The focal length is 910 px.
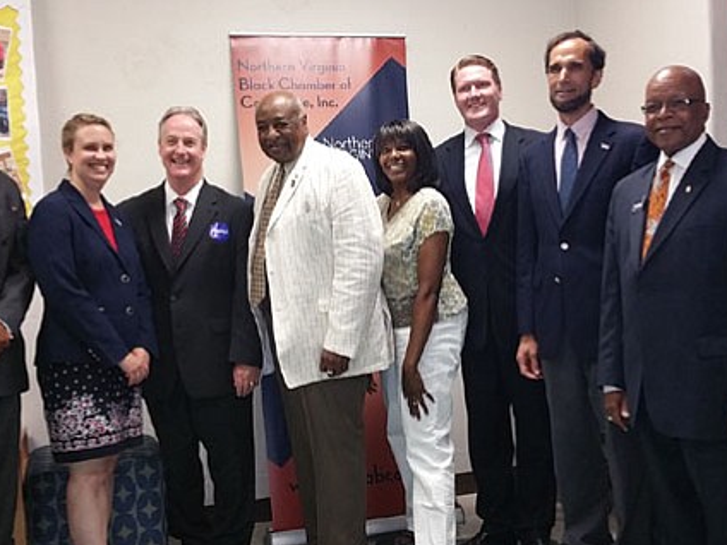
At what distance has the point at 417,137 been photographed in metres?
3.09

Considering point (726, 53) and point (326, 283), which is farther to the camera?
point (726, 53)

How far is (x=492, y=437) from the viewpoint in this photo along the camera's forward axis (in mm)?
3311

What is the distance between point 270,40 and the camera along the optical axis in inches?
154

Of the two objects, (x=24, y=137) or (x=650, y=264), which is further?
(x=24, y=137)

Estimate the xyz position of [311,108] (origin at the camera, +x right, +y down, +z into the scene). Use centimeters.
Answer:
(-22, -70, 393)

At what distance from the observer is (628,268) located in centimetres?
257

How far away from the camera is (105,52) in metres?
3.79

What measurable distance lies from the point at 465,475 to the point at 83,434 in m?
2.03

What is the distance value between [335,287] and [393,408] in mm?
580

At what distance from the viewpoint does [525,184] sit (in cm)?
306

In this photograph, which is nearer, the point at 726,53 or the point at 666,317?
the point at 666,317

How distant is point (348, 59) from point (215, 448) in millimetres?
1785

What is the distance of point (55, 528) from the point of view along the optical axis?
3123mm

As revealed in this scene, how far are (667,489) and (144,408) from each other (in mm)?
2171

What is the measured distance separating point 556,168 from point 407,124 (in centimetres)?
52

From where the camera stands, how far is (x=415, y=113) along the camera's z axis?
166 inches

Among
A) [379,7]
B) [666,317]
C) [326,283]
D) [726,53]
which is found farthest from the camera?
[379,7]

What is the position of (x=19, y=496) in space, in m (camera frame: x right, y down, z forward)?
(-1.12, 0.73, 2.98)

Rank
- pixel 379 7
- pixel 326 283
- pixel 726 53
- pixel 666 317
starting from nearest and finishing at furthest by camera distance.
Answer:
pixel 666 317, pixel 326 283, pixel 726 53, pixel 379 7

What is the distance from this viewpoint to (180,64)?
3889mm

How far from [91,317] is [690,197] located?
1733mm

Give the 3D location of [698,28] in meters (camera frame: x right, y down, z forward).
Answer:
(1.29, -0.94, 3.53)
